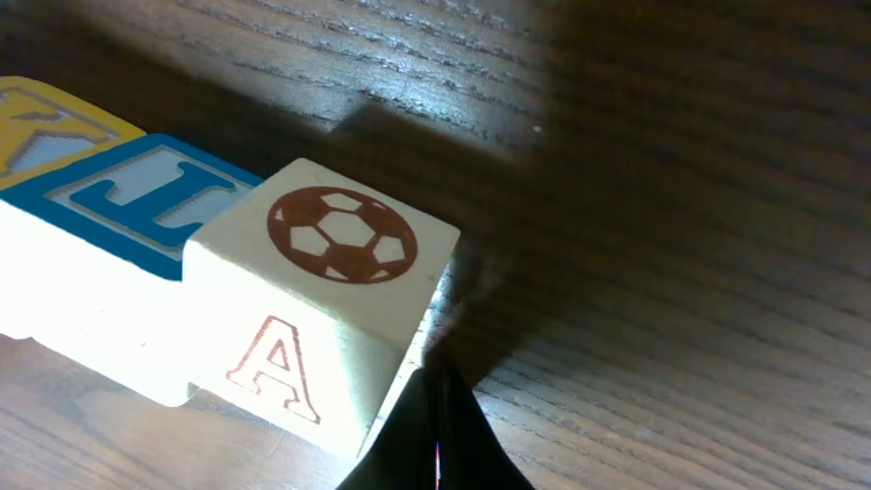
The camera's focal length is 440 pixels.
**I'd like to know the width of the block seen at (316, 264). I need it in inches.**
1.2 inches

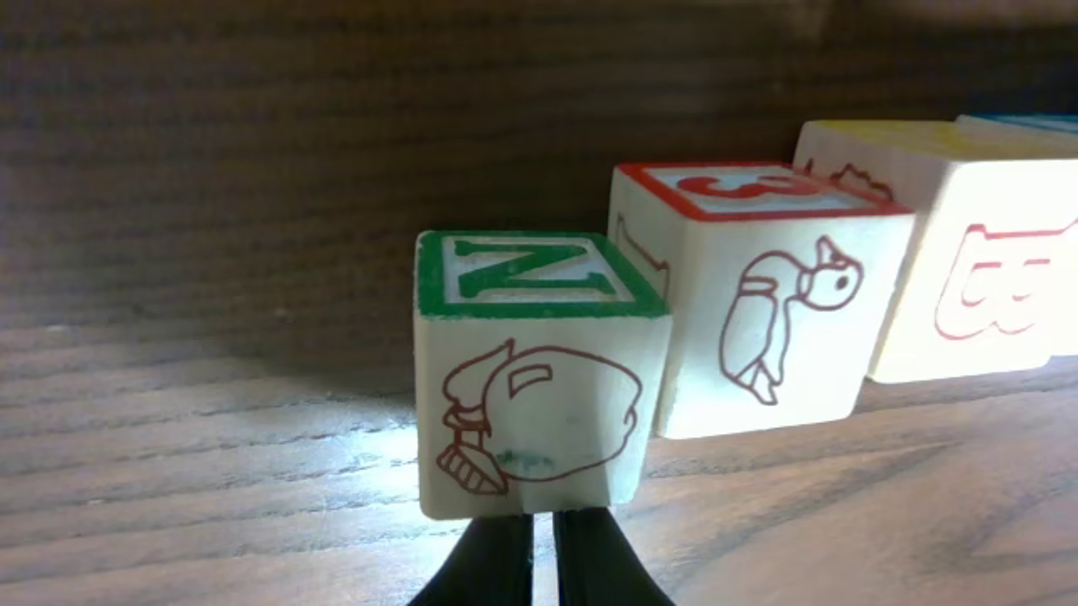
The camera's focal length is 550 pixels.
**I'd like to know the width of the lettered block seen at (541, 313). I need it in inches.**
1.1 inches

